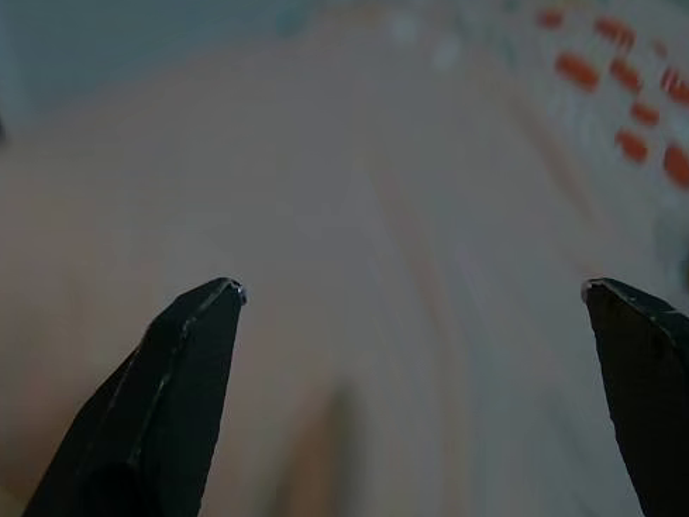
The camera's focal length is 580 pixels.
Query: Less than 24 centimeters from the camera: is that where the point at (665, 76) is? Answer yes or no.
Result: No.
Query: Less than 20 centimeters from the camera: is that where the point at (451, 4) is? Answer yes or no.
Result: No.
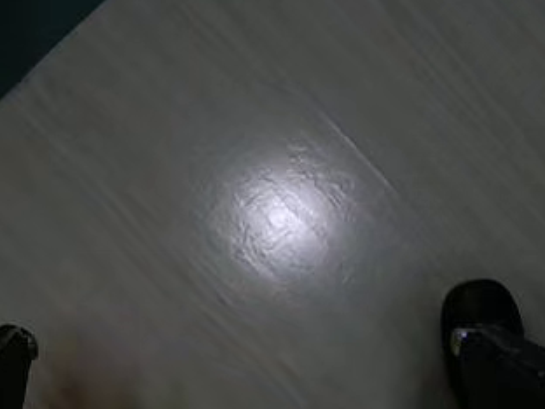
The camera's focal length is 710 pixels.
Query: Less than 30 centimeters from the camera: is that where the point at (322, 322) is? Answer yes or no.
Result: No.
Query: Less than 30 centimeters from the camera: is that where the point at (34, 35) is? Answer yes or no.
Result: No.
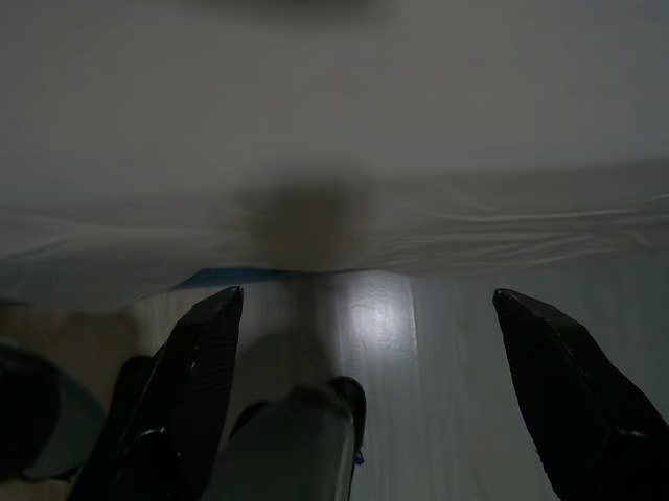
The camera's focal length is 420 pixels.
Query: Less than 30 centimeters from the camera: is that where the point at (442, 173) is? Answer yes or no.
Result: Yes.
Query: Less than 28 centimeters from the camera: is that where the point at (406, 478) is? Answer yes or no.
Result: No.
